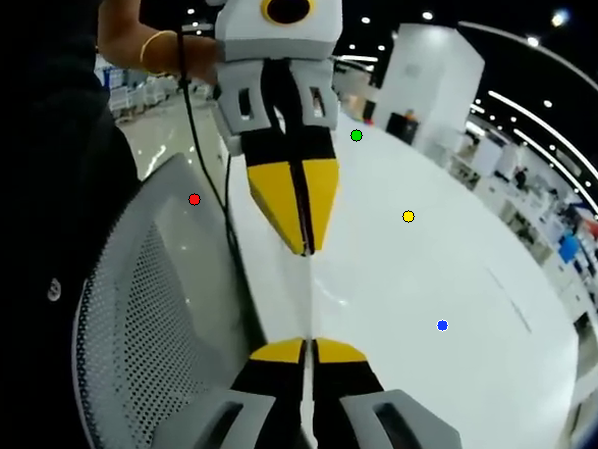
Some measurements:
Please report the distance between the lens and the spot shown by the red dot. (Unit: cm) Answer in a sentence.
From where the picture was taken, the spot shown by the red dot is about 27.2 centimetres away.
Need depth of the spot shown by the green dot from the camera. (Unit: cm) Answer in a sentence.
The distance between the camera and the spot shown by the green dot comes out to 105.5 centimetres.
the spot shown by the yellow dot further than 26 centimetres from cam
Yes.
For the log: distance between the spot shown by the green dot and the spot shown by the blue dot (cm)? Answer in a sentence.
The 3D distance between the spot shown by the green dot and the spot shown by the blue dot comes to 102.0 centimetres.
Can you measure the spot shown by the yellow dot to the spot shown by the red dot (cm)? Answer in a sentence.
distance from the spot shown by the yellow dot to the spot shown by the red dot is roughly 48.4 centimetres
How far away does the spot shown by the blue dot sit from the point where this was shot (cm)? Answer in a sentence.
The spot shown by the blue dot sits 26.9 centimetres from the camera.
